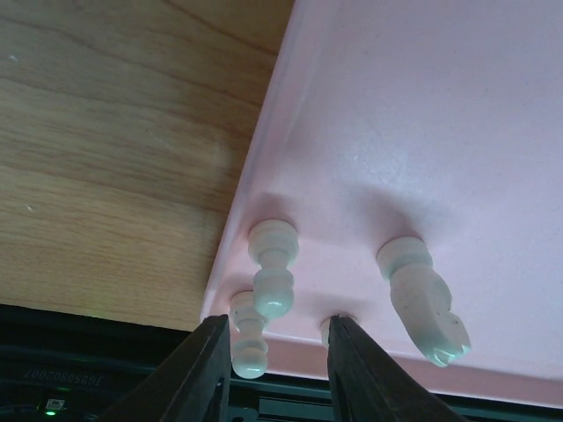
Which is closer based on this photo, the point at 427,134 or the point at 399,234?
the point at 427,134

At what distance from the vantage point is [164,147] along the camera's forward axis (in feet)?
0.303

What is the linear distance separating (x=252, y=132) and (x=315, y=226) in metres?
0.036

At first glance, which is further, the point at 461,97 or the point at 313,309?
the point at 313,309

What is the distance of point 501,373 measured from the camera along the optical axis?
0.172 m

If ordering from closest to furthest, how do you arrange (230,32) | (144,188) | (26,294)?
(230,32) < (144,188) < (26,294)

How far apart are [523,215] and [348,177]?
0.198 ft

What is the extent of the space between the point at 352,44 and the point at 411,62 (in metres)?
0.015

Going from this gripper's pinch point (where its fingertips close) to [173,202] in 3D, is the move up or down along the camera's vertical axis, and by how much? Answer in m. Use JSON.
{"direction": "up", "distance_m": 0.037}

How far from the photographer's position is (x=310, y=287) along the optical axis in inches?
4.98

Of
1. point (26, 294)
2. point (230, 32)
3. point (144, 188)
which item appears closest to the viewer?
point (230, 32)

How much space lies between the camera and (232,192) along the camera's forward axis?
102 mm

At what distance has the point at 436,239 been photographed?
0.114 metres

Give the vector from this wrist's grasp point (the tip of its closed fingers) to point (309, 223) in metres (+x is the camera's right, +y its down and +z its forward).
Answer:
(0.009, -0.031, 0.012)

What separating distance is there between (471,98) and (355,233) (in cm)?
4.9

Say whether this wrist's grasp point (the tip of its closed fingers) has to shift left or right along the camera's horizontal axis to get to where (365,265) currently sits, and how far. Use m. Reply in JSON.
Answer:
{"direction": "right", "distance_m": 0.030}

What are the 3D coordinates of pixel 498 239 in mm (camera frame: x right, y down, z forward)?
(74, 9, 115)

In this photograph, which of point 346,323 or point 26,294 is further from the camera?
point 26,294

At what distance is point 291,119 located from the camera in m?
0.086

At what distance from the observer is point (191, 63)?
8.0cm

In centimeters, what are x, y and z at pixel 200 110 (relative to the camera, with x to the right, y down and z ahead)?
(-2.0, -2.6, 8.7)

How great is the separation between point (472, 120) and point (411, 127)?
0.052ft

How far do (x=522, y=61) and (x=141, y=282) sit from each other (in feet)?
0.433

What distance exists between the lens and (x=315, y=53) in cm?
7.7

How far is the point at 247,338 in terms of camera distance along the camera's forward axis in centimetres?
11.6

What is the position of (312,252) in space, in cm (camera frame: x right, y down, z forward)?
(1.2, 1.3, 11.6)

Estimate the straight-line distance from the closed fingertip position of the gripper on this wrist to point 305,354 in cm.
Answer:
5.8
